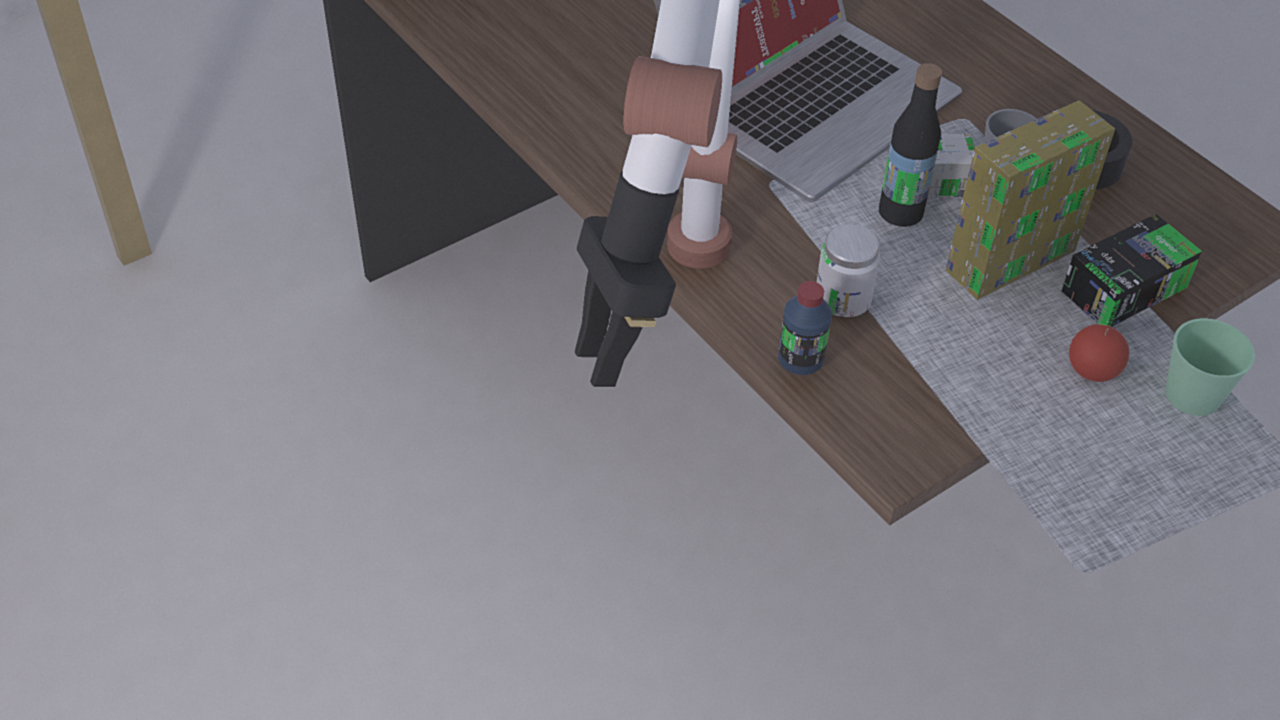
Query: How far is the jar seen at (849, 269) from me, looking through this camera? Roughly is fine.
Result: 1.9 metres.
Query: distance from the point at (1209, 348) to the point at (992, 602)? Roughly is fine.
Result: 0.8 metres.
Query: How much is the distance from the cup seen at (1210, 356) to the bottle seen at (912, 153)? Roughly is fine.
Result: 0.4 metres.
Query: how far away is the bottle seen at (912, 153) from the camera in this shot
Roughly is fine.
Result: 2.0 metres.
